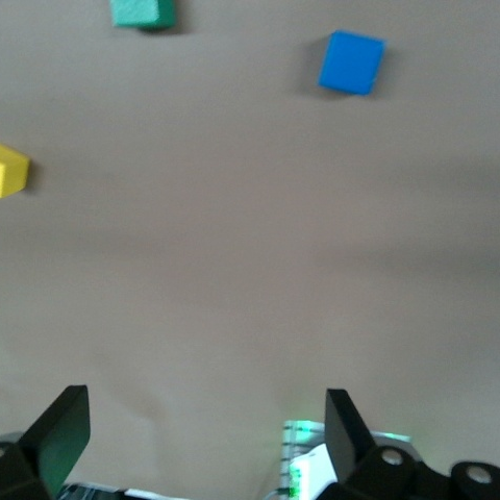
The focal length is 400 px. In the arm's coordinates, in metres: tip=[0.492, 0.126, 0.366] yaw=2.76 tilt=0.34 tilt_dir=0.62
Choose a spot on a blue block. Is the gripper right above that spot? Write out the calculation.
Blue block: pixel (354, 56)
Where the gripper would land: (282, 183)
Error right in the picture ≈ 0.069 m
Error up in the picture ≈ 0.139 m
Picture right, in the arm's axes = (cos(yaw), sin(yaw)) = (cos(2.76), sin(2.76)) = (-0.928, 0.372)
Picture up, in the arm's axes = (-sin(yaw), cos(yaw)) = (-0.372, -0.928)
Move = error right × picture right + error up × picture up = 0.069 × (-0.928, 0.372) + 0.139 × (-0.372, -0.928) = (-0.116, -0.103) m
Goal = tip + move = (0.492, 0.126) + (-0.116, -0.103) = (0.376, 0.023) m
Length of the move = √((-0.116)² + (-0.103)²) = 0.155 m
Lined up (within 0.02 m)? 0.155 ≥ 0.02, so no
